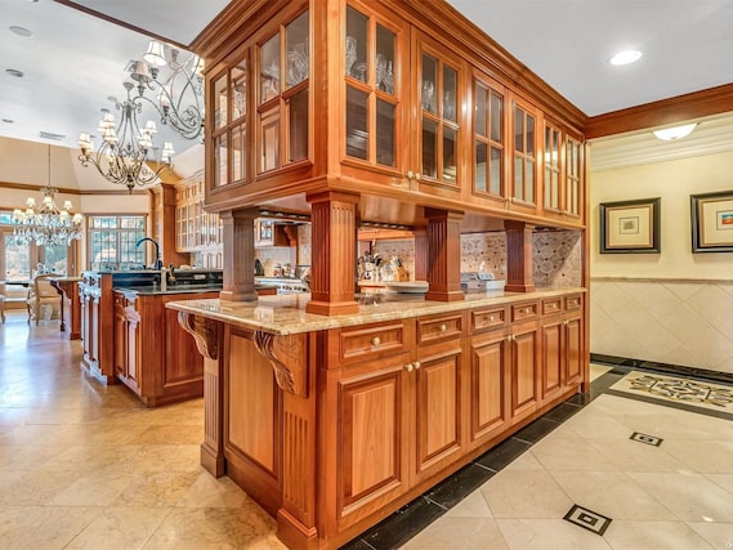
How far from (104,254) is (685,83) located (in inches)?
455

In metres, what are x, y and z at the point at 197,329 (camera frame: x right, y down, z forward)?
(-0.87, 0.28, 1.98)

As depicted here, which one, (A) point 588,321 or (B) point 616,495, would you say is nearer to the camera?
(B) point 616,495

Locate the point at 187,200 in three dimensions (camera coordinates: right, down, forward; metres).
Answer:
(-3.72, -1.55, 7.98)

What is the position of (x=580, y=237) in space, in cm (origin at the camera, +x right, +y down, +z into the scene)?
(194, -34, 356)

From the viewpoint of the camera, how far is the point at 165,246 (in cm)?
833

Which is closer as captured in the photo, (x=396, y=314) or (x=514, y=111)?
(x=396, y=314)

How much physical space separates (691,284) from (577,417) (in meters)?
2.30

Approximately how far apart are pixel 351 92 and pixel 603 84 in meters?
2.18

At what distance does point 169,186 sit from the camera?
27.2ft

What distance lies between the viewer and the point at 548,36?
214 cm

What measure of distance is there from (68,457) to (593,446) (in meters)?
3.21

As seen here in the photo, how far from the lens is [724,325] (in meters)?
3.91

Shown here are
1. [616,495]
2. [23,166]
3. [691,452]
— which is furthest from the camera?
[23,166]

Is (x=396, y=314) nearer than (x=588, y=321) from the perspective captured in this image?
Yes

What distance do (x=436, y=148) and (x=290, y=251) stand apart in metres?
4.91

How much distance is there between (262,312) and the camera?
166 cm

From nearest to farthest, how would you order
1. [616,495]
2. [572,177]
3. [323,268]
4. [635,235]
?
1. [323,268]
2. [616,495]
3. [572,177]
4. [635,235]

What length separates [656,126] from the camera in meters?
3.15

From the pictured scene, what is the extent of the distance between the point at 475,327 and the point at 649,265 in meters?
3.35

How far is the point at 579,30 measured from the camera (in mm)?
2089

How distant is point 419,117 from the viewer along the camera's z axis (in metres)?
1.77

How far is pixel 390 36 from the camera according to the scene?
1.67 m
